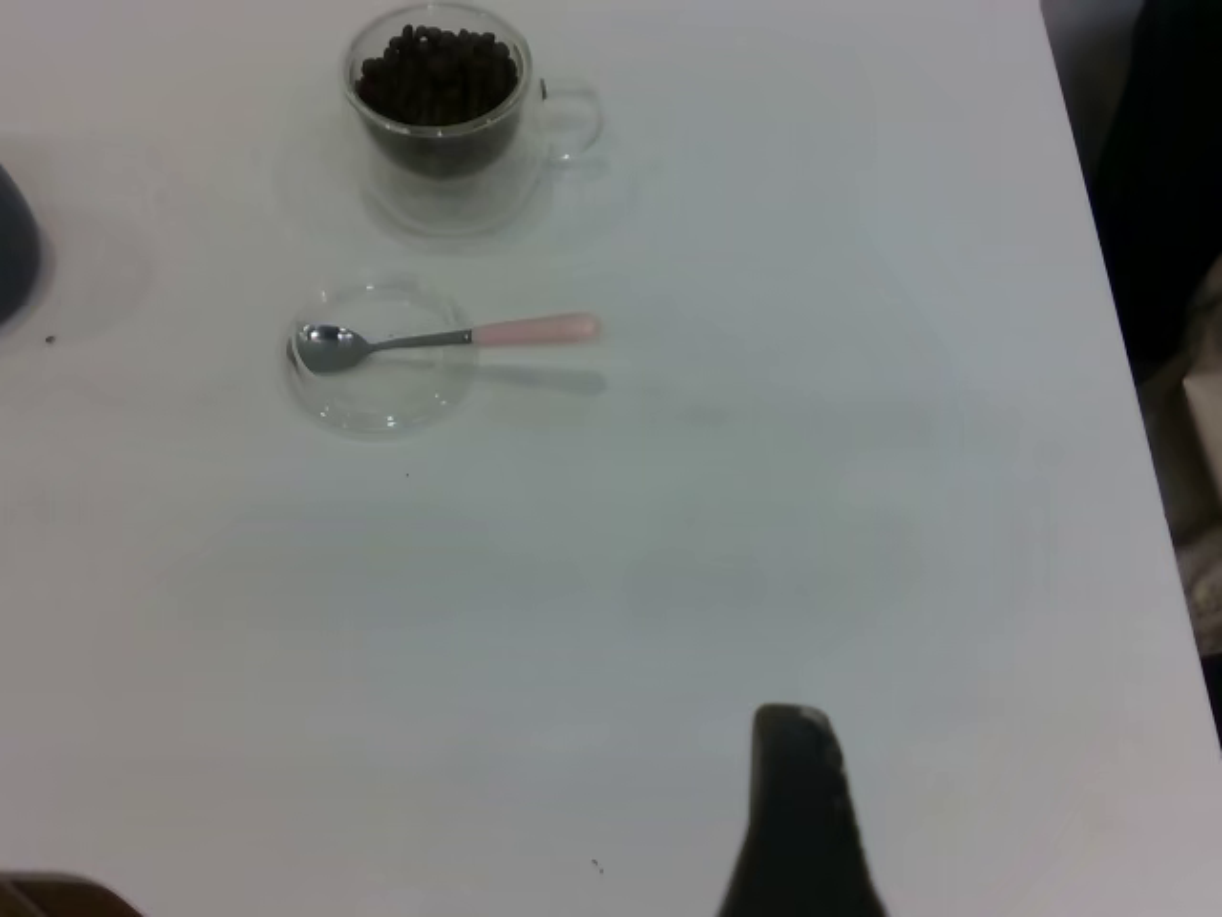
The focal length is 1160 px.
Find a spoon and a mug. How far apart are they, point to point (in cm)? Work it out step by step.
Spoon: at (329, 348), depth ~ 54.3 cm
Mug: at (455, 180), depth ~ 56.0 cm
Offset across the image ~ 10.0 cm
Depth offset = 56.0 - 54.3 = 1.7 cm
Total distance = sqrt(offset across the image**2 + depth offset**2) = sqrt(10.0**2 + 1.7**2) = 10.1 cm
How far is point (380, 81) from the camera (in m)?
0.541
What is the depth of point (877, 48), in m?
0.662
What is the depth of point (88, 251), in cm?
57.4
